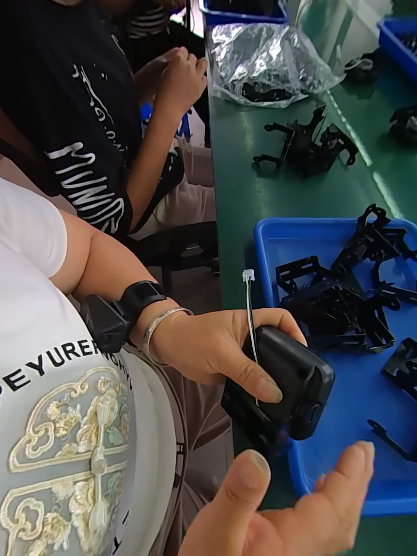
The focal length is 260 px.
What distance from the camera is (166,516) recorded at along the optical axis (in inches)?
12.32

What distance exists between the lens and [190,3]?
197.7 centimetres

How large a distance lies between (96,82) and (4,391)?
57.5 centimetres

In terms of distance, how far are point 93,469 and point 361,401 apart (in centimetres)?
28.7

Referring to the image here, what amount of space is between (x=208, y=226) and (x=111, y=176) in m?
0.24

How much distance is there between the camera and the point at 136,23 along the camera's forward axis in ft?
4.05

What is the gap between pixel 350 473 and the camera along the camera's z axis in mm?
159

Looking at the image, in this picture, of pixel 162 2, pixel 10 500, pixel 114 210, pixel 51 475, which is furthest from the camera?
pixel 162 2

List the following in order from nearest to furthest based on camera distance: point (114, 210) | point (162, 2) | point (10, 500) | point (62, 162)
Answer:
point (10, 500), point (62, 162), point (114, 210), point (162, 2)

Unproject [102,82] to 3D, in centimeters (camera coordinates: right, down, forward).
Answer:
(-21.0, -38.8, 50.8)

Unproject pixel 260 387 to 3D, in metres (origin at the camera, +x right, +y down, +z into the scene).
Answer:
(0.039, 0.082, 0.191)

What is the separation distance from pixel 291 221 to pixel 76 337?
1.019ft

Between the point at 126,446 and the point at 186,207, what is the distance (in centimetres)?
58.5

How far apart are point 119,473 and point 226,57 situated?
79.7 cm

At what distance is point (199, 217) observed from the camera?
27.90 inches

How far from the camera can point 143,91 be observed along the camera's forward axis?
26.87 inches

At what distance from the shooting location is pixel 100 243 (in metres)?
0.32

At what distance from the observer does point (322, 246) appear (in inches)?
15.23

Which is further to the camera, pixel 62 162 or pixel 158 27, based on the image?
pixel 158 27

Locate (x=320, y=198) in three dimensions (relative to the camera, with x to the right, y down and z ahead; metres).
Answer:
(0.208, -0.147, 0.474)

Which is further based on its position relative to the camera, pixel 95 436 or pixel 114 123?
pixel 114 123

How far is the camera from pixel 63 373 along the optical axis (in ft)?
0.60

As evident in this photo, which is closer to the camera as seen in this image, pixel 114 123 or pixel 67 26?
pixel 67 26
